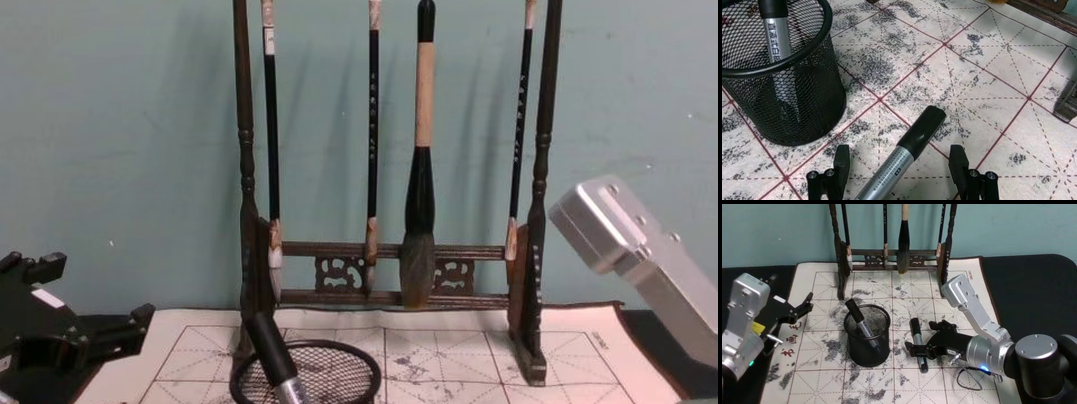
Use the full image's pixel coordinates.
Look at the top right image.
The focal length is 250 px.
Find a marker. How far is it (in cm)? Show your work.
Position in the image: (893, 169)
Edge pixels: (888, 156), (905, 170)
Apparent size = √((905 − 888)² + (170 − 156)²) = 22 px
True size ≈ 1.6 cm
Distance from the camera = focal length × true size / apparent size = 250 × 1.6 / 22 = 18.2 cm
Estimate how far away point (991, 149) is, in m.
0.203
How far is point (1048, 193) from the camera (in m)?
0.181
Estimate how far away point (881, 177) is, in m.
0.176
